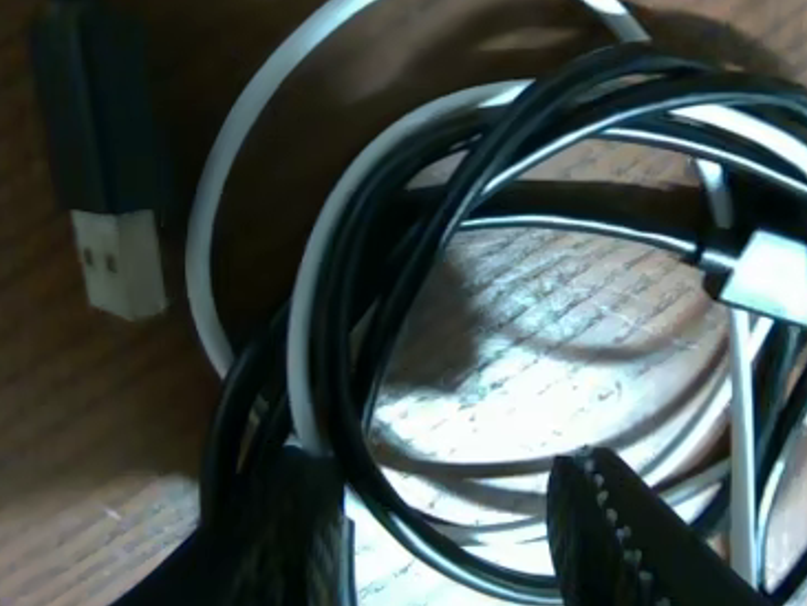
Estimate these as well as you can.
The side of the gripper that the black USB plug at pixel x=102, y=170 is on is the left.
